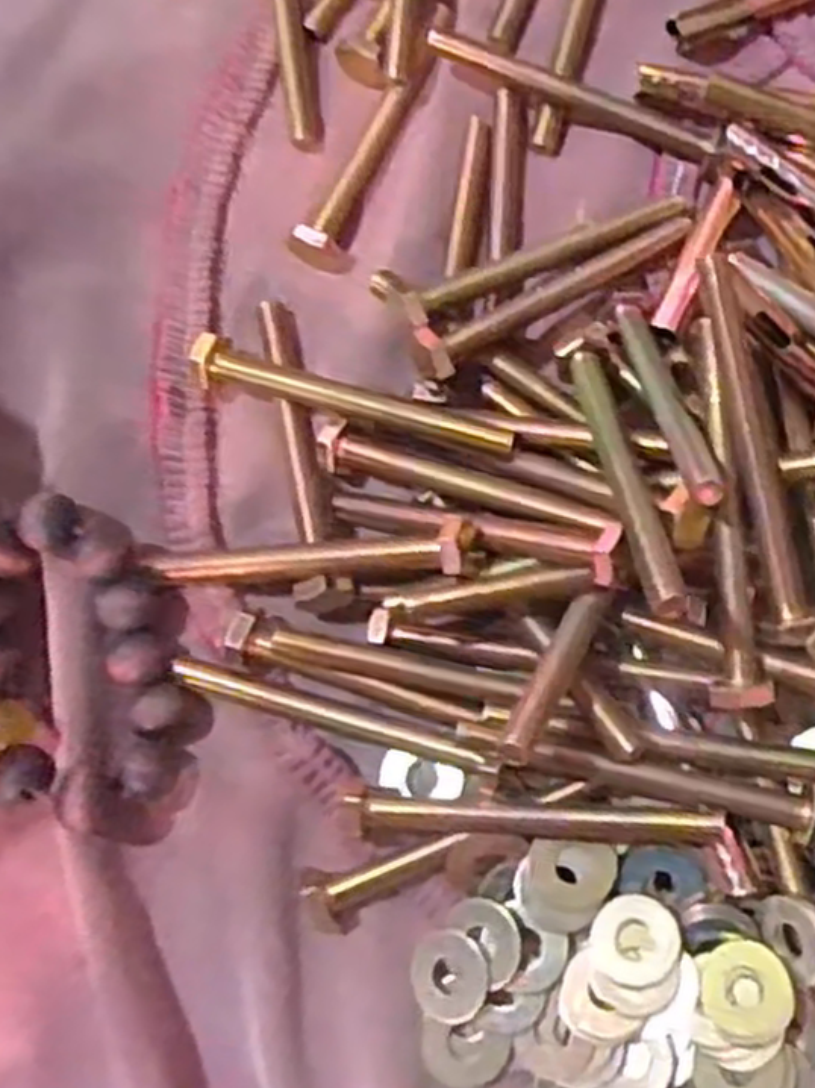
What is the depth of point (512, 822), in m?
0.307
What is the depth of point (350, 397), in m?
0.334
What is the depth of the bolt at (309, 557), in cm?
32.4
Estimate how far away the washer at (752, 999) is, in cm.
30.7
